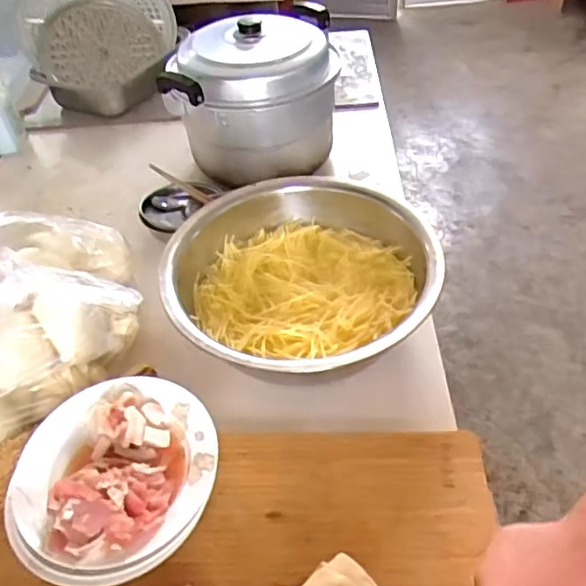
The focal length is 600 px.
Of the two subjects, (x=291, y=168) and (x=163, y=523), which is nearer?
(x=163, y=523)

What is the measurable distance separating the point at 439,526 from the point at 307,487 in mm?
142

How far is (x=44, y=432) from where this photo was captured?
0.667 meters

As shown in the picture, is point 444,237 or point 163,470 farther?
point 444,237

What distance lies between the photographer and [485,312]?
6.471 feet

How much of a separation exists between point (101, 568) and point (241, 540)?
13.6cm

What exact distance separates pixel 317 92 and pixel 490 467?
104.9 cm

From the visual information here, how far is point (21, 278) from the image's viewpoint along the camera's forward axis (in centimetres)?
67.2

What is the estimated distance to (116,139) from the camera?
1354mm

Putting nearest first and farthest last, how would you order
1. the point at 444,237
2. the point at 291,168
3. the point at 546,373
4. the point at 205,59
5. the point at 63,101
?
the point at 205,59
the point at 291,168
the point at 63,101
the point at 546,373
the point at 444,237

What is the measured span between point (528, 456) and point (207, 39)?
1.263m

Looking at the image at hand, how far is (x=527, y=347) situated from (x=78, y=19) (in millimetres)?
1551

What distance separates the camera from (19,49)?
1466 millimetres

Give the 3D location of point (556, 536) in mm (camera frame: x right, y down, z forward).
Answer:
(174, 160, 398)

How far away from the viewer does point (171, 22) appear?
4.905 feet

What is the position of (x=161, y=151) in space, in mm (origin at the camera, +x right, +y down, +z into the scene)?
(-265, -285, 1198)

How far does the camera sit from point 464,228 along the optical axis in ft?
7.598

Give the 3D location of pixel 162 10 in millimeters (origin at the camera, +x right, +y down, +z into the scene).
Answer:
(-330, -714, 1483)

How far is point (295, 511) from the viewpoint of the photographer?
63.9 cm

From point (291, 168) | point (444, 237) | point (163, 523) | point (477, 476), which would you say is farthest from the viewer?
point (444, 237)

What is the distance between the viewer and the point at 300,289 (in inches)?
33.01

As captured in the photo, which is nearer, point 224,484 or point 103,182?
point 224,484

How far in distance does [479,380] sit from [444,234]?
68.5 cm
